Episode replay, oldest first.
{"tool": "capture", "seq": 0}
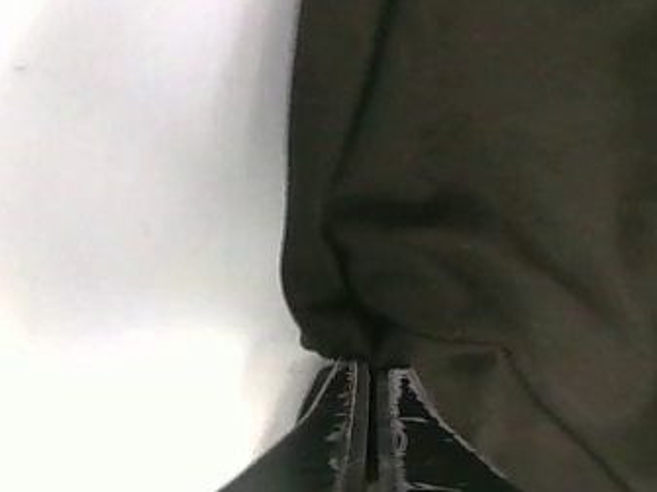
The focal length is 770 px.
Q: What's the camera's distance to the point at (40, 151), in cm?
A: 14.3 cm
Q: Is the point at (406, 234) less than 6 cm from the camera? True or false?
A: False
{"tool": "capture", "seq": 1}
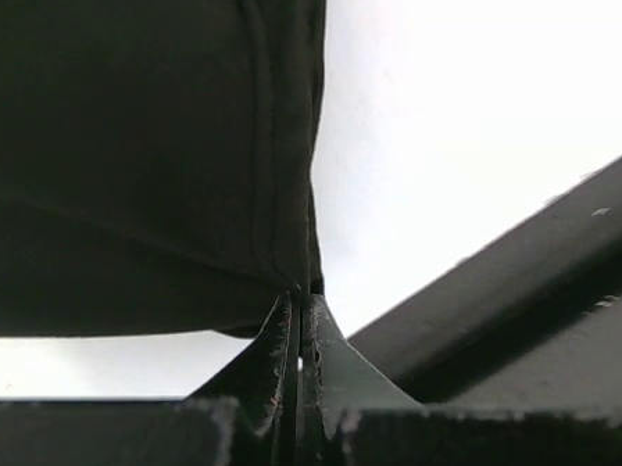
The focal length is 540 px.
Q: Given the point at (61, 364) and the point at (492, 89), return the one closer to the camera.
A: The point at (492, 89)
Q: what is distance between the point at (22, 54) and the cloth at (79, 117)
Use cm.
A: 2.2 cm
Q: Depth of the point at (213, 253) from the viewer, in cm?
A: 17.3 cm
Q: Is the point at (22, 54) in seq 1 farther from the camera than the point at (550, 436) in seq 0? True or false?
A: False
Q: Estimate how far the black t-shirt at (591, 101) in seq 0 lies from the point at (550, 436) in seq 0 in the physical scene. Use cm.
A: 8.1 cm
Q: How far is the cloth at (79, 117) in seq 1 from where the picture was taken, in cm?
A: 15.8 cm
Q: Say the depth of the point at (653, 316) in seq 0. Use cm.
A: 17.8 cm
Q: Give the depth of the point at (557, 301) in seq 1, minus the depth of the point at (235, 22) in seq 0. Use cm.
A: 4.5 cm
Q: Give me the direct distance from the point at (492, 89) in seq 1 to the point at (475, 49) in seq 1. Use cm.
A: 1.3 cm
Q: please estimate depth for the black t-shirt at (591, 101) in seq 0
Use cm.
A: 16.1 cm
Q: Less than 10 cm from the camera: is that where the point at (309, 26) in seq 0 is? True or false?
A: False
